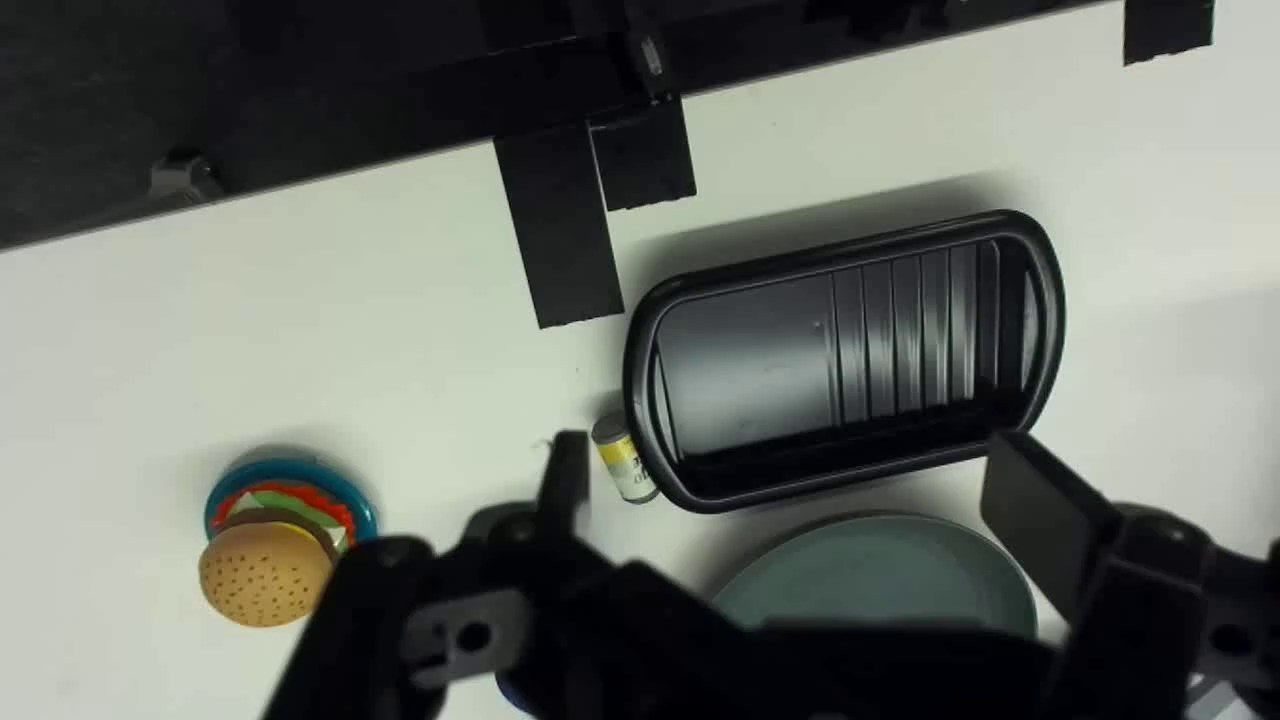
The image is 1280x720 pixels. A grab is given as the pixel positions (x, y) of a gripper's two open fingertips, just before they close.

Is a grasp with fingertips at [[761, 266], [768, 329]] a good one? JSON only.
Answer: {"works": false, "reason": "too_narrow"}

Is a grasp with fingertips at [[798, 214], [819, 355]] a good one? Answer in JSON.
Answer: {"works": true}

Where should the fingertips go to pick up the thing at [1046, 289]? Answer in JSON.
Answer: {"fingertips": [[806, 220], [818, 349]]}

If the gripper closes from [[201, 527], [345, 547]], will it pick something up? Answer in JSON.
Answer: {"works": true}

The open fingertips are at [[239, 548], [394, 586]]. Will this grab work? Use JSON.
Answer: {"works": false, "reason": "finger_hits_object"}

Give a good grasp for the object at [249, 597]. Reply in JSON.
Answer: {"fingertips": [[187, 531], [347, 572]]}

